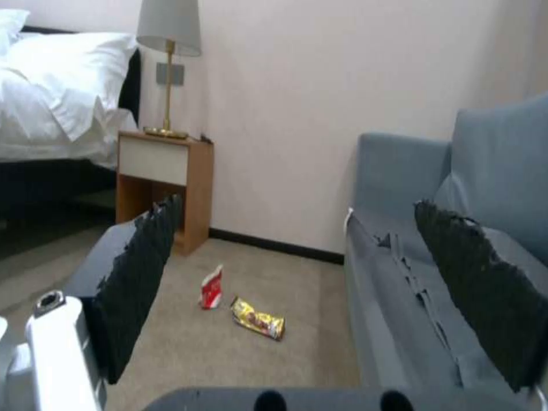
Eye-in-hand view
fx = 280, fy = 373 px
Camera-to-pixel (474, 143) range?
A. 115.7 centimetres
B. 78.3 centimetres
A.
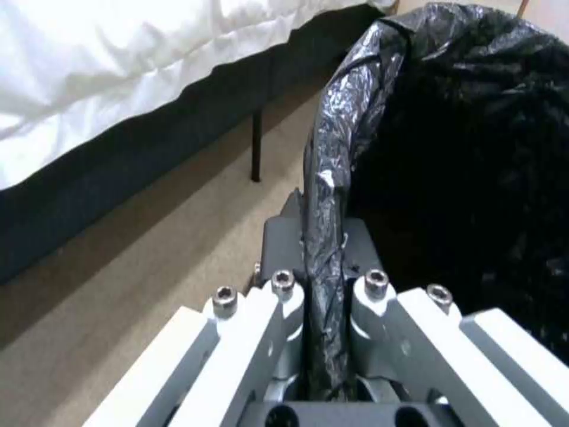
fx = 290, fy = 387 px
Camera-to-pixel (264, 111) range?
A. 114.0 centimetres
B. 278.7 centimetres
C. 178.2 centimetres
A.
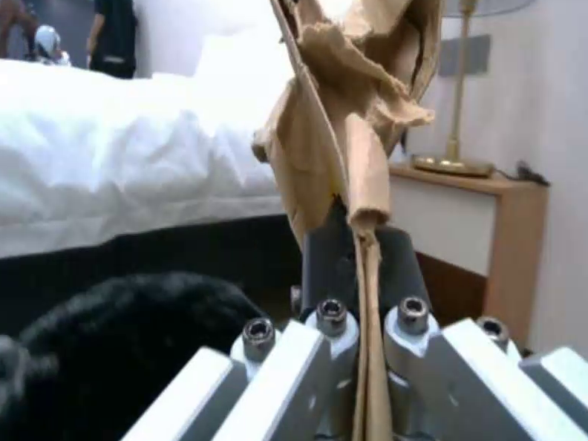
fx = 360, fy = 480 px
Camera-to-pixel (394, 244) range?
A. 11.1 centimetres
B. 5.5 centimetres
A.
